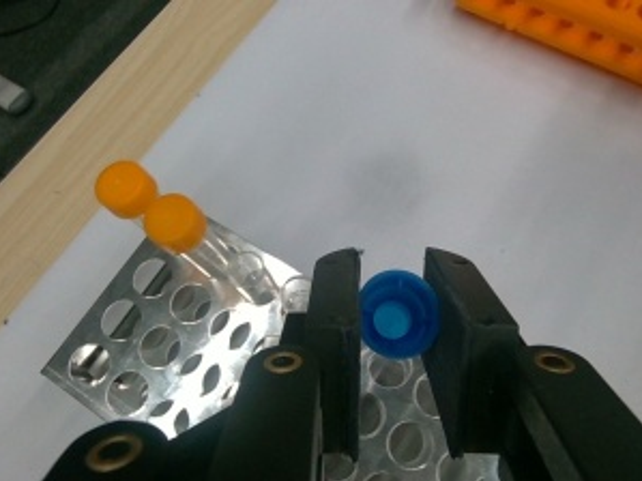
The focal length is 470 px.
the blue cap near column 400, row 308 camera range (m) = 0.092
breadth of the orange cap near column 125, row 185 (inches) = 0.9
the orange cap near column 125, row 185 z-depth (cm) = 17.7
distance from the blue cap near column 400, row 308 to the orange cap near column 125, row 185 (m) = 0.133
